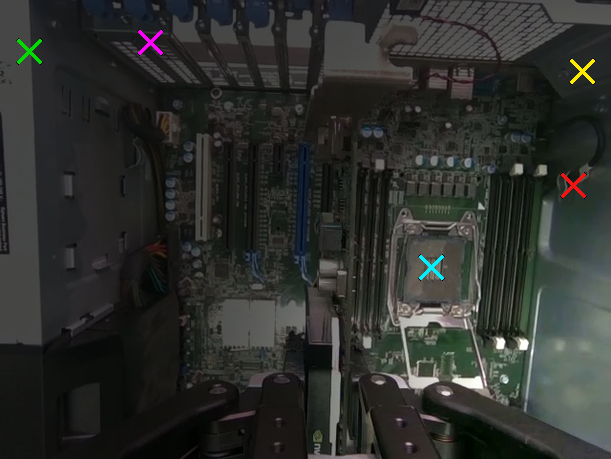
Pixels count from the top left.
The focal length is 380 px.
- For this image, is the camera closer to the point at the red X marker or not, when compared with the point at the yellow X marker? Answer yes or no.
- no
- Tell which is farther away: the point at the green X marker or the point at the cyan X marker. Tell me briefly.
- Probably the point at the cyan X marker.
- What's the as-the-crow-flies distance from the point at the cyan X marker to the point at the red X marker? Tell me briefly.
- Around 124 millimeters.
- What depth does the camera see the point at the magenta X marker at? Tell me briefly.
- I'd say 210 millimeters.
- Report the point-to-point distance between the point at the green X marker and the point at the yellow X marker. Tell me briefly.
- Estimated: 307 millimeters.
